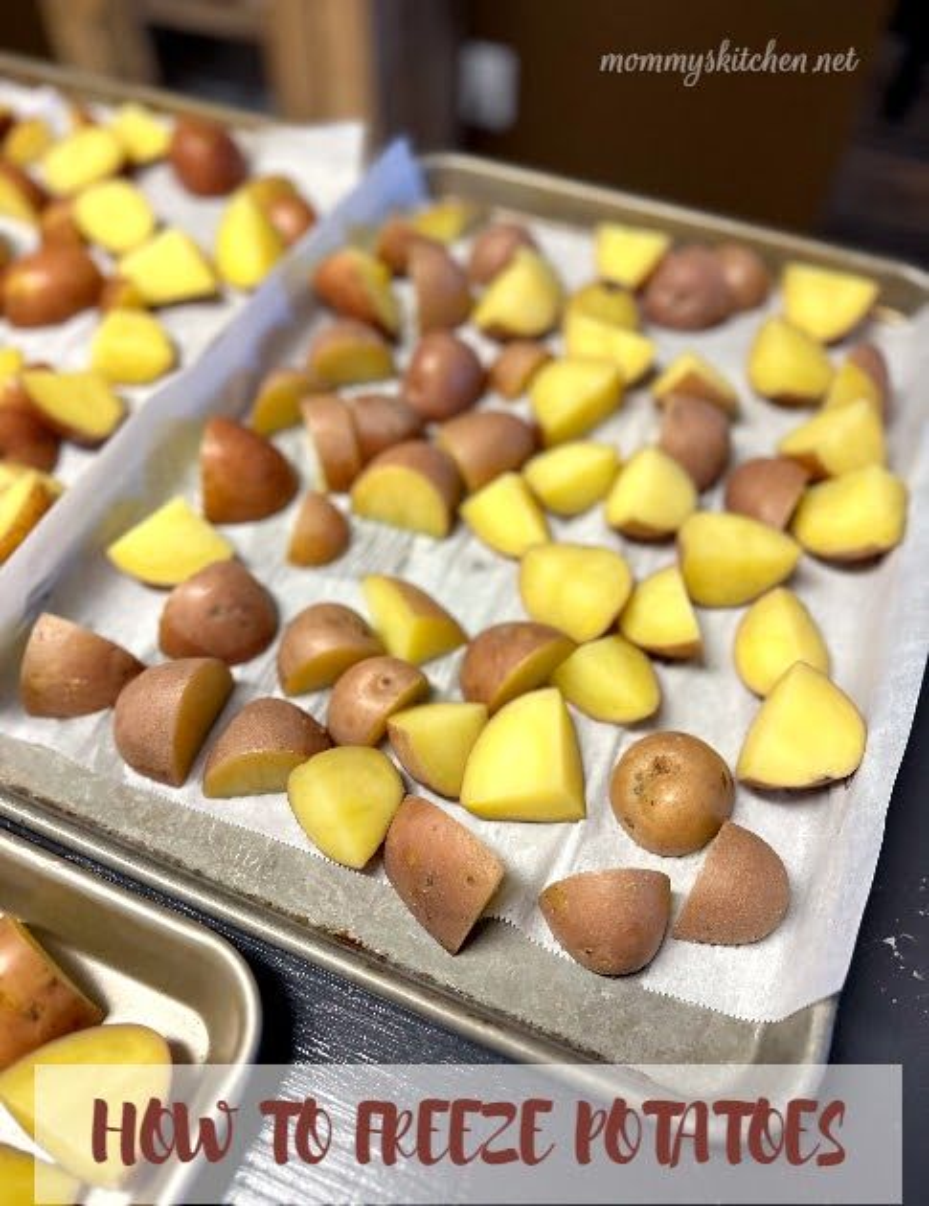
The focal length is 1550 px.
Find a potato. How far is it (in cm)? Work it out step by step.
Position in the image: (439, 871)
Endpoints: (407, 797), (468, 933)
Size in the image = √((468 - 407)² + (933 - 797)²) = 149 px
Physical size ≈ 4.2 cm
Depth = focal length × physical size / size in the image = 1550 × 4.2 / 149 = 43.7 cm
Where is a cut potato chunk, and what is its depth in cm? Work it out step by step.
Position in the image: (527, 764)
Endpoints: (506, 820), (554, 688)
Size in the image = √((554 - 506)² + (820 - 688)²) = 140 px
Physical size ≈ 4.2 cm
Depth = focal length × physical size / size in the image = 1550 × 4.2 / 140 = 46.5 cm
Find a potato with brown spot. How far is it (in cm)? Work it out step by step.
Position in the image: (671, 793)
Endpoints: (617, 762), (723, 822)
Size in the image = √((723 - 617)² + (822 - 762)²) = 122 px
Physical size ≈ 3.5 cm
Depth = focal length × physical size / size in the image = 1550 × 3.5 / 122 = 44.5 cm
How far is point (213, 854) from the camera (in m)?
0.451
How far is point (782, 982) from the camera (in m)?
0.428
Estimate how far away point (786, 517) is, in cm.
52.8
